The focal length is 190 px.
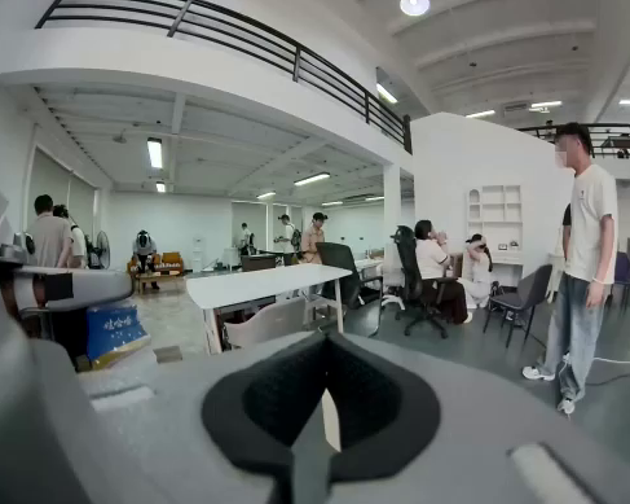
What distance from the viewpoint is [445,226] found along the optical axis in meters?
3.332

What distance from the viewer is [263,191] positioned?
231.23 inches

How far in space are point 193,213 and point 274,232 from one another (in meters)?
2.679

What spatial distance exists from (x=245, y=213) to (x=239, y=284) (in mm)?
5409

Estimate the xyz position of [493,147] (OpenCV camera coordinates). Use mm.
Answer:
(3246, -1865, 2438)

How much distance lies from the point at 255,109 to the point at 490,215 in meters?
3.957

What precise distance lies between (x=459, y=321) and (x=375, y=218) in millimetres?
5131

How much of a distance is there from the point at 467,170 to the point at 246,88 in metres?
3.845

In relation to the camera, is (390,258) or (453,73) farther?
(453,73)

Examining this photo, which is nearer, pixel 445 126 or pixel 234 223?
pixel 445 126

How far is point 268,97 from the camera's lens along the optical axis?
1.635m

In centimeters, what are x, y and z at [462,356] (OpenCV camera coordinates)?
(126.4, 94.8, 134.8)

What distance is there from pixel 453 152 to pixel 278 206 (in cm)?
517.2

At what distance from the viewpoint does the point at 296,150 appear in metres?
3.123

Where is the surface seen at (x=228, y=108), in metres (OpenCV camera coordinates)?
(-1.095, -1.729, 1.940)

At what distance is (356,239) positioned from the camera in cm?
711.6

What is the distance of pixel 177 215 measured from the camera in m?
5.293

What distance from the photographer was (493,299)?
147.9 cm

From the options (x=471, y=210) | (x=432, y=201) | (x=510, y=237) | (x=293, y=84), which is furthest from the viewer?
(x=432, y=201)

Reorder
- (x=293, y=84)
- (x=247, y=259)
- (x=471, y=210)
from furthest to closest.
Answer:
(x=247, y=259) → (x=471, y=210) → (x=293, y=84)

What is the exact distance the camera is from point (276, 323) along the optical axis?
0.902 m

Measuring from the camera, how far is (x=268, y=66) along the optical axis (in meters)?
1.825

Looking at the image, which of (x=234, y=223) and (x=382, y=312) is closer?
(x=382, y=312)
